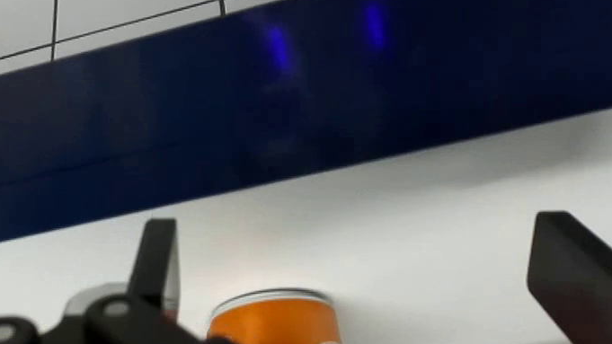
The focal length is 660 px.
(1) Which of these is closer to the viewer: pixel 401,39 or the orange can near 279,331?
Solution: Pixel 401,39, I think.
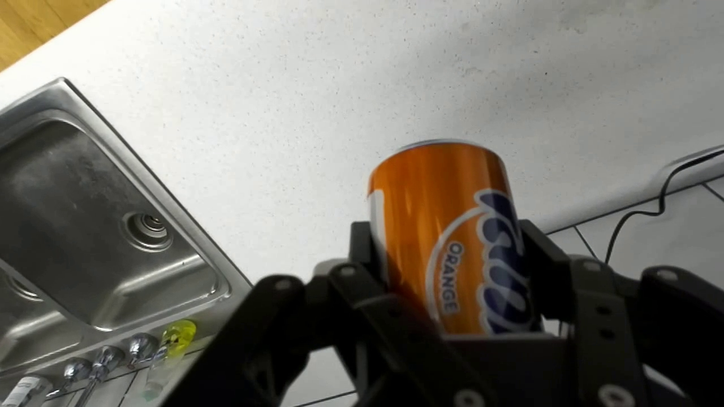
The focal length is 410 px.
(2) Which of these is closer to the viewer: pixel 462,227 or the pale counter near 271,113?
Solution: Pixel 462,227, I think.
